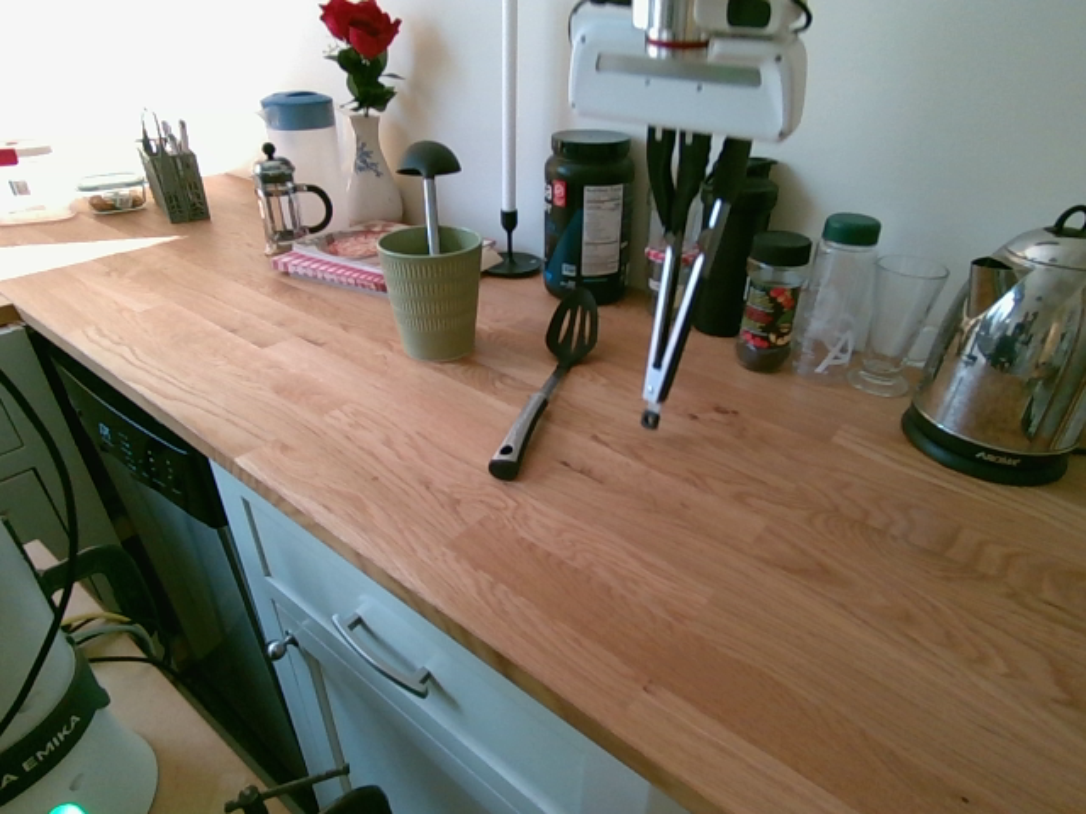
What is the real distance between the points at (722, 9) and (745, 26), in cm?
2.1
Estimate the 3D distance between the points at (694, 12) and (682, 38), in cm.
1.8
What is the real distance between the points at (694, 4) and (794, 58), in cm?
8.4
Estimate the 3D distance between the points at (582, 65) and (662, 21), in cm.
9.6
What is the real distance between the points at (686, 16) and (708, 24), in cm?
1.7
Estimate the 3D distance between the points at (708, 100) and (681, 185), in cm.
7.8
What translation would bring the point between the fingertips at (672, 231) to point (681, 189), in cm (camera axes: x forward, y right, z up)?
-4.1, 0.0, 2.7
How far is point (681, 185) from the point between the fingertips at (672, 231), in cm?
5.2
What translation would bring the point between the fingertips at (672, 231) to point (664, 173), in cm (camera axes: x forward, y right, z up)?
-4.0, -1.5, 4.1
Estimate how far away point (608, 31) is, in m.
0.558
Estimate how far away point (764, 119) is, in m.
0.523
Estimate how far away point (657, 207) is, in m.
0.623
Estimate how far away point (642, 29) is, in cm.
51.6
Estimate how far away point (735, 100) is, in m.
0.527
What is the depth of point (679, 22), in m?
0.495
